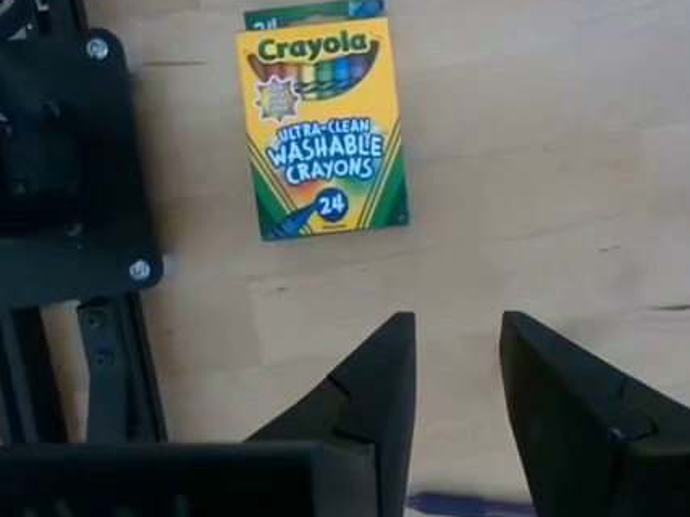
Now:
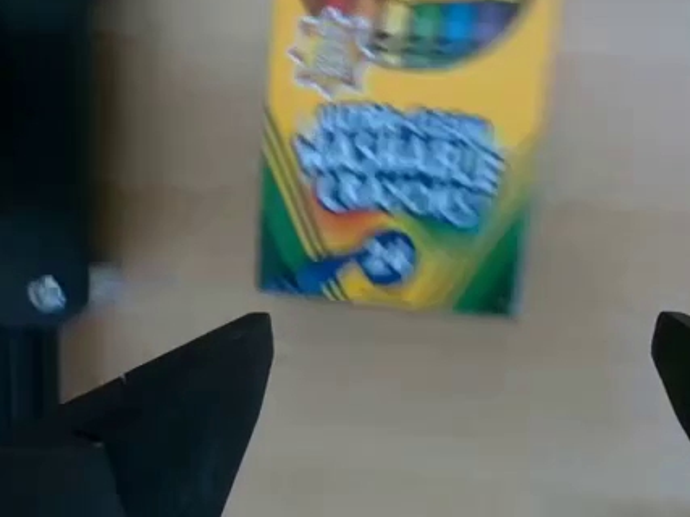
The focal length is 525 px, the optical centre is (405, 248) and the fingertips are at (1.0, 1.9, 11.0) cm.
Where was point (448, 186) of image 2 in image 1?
[355, 157]
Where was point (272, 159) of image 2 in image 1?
[256, 163]
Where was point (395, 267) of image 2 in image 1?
[336, 208]
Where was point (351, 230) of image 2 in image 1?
[307, 193]
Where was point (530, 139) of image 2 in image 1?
[395, 123]
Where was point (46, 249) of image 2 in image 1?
[135, 243]
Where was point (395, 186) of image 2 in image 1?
[327, 164]
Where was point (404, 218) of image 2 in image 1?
[335, 180]
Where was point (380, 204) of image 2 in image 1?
[321, 175]
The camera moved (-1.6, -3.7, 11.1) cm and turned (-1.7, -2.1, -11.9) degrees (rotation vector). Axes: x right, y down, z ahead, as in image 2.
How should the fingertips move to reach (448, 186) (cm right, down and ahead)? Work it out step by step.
Same point in image 1: (355, 157)
Lens distortion: small
With the camera's turn undone = (355, 157) rotated by (1.7, 2.1, 11.9) degrees = (395, 135)
Shift in x = 395 - 448 = -53 px
Pixels from centre = 395 - 405 = -10 px
Depth = (focal length * move right - pixels from centre * move ahead) / shift = (525 * (-1.6) - (-10) * 11.1) / (-53) = (-840 - (-111)) / (-53) = -729 / (-53) = 13.8 cm
Right of the camera = (x - centre x) * depth / focal length = (448 - 405) * 13.8 / 525 = 1.1 cm
Down from the camera = (y - centre y) * depth / focal length = (186 - 248) * 13.8 / 525 = -1.6 cm
Offset = (right, down, depth) - fingertips = (1.1, -1.6, 13.8) - (1.0, 1.9, 11.0) = (0.1, -3.5, 2.8) cm
Would the fingertips close on that exact spot? no
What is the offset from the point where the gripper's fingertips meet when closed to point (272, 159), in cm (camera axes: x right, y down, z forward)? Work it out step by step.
Same point in image 1: (256, 163)
Lens distortion: small
With the camera's turn undone = (256, 163) rotated by (1.7, 2.1, 11.9) degrees = (298, 121)
Shift in y = 121 - 159 = -38 px
Pixels from centre = 121 - 248 = -127 px
Depth = (focal length * move down - pixels from centre * move ahead) / shift = (525 * (-3.7) - (-127) * 11.1) / (-38) = (-1942.5 - (-1409.7)) / (-38) = -532.8 / (-38) = 14.0 cm
Right of the camera = (x - centre x) * depth / focal length = (272 - 405) * 14.0 / 525 = -3.5 cm
Down from the camera = (y - centre y) * depth / focal length = (159 - 248) * 14.0 / 525 = -2.4 cm
Offset = (right, down, depth) - fingertips = (-3.5, -2.4, 14.0) - (1.0, 1.9, 11.0) = (-4.5, -4.3, 3.0) cm
Would the fingertips close on that exact spot? no
